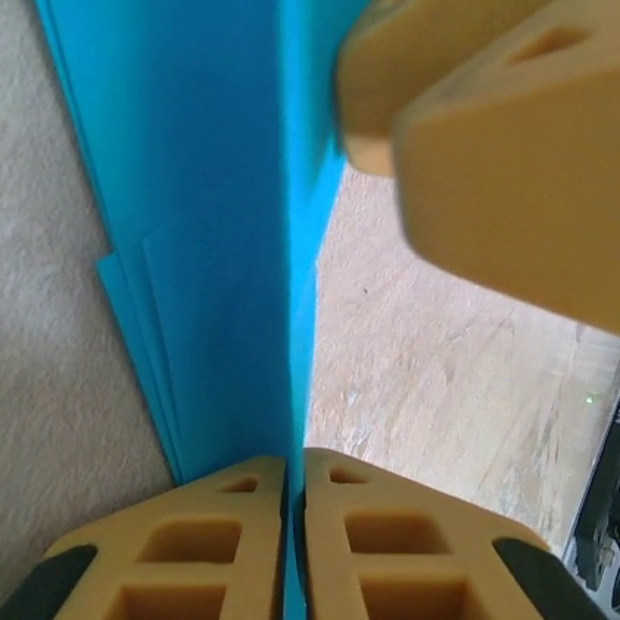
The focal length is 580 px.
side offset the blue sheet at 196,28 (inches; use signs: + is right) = -0.4
